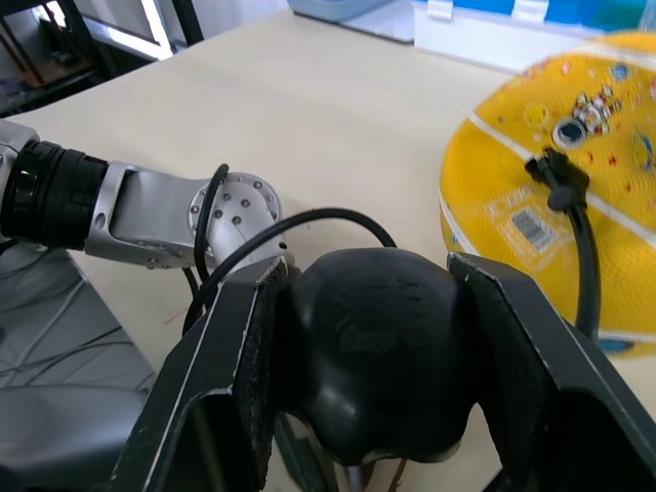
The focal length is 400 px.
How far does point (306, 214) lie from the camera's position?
0.656ft

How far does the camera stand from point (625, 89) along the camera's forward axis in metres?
0.19

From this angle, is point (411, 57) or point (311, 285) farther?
point (411, 57)

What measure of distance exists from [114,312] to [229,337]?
29.8 centimetres

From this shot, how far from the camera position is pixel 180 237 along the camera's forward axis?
23.8cm

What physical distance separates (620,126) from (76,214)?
28.4cm

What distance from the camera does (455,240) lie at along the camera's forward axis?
0.23 metres

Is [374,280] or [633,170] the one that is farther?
[633,170]

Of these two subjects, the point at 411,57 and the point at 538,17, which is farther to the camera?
the point at 411,57

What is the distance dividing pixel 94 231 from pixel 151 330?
0.354ft

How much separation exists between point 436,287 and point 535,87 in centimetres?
19.2

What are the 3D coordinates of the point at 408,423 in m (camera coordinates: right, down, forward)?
(0.013, 0.030, 0.067)

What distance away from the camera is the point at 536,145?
0.748ft

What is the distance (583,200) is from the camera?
0.19 metres

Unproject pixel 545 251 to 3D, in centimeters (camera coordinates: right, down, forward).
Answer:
(11.4, 0.4, 21.0)

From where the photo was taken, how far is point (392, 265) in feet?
0.28

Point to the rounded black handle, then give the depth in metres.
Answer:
[375, 349], 0.071 metres

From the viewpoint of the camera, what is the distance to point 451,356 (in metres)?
0.07
